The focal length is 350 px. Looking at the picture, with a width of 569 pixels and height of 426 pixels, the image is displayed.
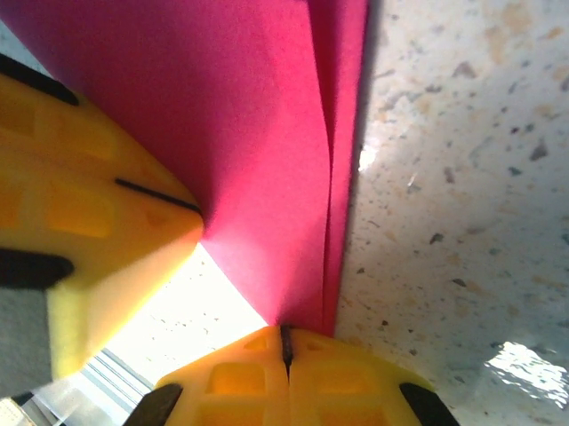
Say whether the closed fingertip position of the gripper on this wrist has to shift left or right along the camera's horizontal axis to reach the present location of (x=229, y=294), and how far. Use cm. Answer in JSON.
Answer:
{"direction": "left", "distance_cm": 1.7}

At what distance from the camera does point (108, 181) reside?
6.6 cm

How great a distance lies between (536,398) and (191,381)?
0.205 feet

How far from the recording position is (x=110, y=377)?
0.236 metres

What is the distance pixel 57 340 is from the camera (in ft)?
0.181

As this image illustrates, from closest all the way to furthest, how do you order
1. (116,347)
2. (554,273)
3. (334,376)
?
1. (554,273)
2. (334,376)
3. (116,347)

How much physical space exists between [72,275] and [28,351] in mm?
18

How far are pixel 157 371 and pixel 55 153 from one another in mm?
145

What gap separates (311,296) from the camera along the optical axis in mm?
78

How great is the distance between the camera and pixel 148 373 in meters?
0.184

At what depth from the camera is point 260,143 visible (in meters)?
0.062

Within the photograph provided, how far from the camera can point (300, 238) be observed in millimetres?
70

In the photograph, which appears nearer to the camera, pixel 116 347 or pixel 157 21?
pixel 157 21

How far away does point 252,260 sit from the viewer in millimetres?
81

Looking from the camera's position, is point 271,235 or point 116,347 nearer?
point 271,235

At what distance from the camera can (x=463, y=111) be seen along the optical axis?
1.76 inches

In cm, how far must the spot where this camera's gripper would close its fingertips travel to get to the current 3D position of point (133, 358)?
13.0

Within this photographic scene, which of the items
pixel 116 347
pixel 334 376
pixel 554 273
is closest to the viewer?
pixel 554 273

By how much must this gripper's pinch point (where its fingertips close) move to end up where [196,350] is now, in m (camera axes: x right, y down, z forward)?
(-0.036, 0.017, 0.040)

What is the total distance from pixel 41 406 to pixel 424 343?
0.878m

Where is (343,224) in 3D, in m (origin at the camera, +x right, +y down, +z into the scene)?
(0.010, 0.002, 0.063)

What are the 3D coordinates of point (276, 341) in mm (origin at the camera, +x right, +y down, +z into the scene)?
(-2, 29, 80)

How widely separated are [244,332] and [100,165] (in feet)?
0.209

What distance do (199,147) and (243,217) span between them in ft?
0.056

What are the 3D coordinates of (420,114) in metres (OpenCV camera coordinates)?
(0.019, -0.014, 0.048)

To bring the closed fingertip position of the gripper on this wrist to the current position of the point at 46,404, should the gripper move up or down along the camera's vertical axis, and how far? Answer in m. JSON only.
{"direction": "down", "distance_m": 0.298}
